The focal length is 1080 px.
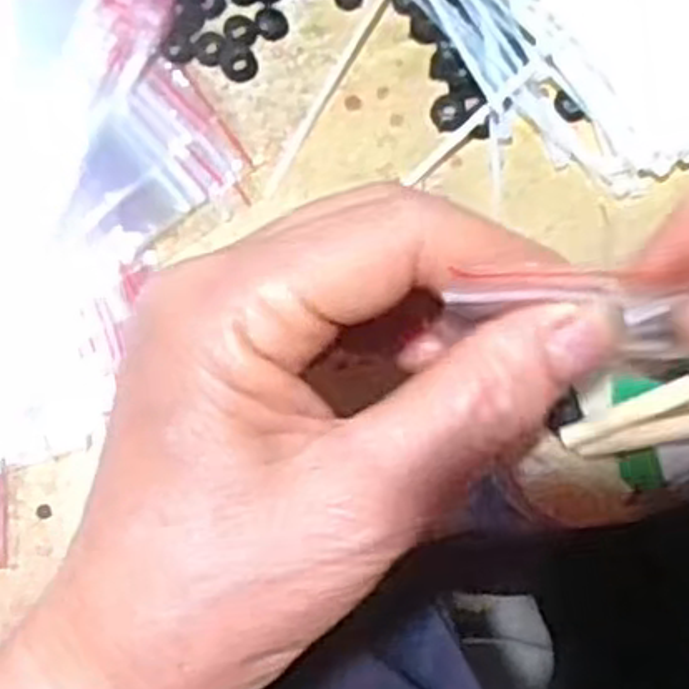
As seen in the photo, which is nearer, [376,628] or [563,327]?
[563,327]

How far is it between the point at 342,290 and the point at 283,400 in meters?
0.023

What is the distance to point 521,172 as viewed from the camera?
31.6cm

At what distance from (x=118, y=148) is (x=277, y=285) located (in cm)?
13.8

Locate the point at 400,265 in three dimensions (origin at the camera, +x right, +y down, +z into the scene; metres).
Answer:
(0.010, -0.015, 0.201)

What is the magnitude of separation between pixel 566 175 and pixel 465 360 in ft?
0.426

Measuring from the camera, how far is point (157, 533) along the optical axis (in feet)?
0.640

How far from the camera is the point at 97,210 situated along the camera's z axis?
310 mm

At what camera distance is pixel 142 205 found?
1.024 feet

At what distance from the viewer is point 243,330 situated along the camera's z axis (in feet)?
0.643

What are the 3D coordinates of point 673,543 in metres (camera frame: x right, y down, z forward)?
(0.143, 0.087, 0.488)

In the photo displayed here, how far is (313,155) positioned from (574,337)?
0.443ft

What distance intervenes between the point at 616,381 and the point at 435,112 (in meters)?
0.107

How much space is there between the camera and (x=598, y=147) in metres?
0.313

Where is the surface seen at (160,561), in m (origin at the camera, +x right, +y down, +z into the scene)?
(-0.033, 0.039, 0.195)

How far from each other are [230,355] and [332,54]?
0.157 metres

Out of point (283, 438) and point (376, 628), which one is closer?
point (283, 438)

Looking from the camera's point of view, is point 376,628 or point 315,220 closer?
point 315,220

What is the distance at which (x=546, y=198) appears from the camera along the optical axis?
316 mm

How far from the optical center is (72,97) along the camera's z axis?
31.1cm

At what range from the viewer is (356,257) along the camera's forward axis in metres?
0.200
